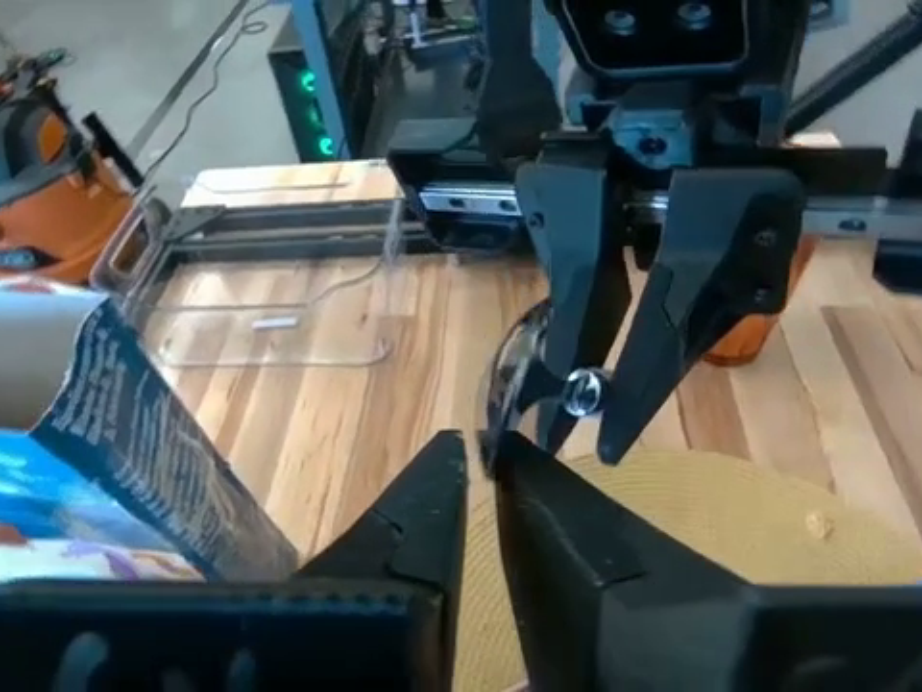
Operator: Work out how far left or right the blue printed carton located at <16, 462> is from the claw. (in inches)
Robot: Left: 6.2 inches
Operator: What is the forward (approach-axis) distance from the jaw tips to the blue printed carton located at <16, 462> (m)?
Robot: 0.097 meters
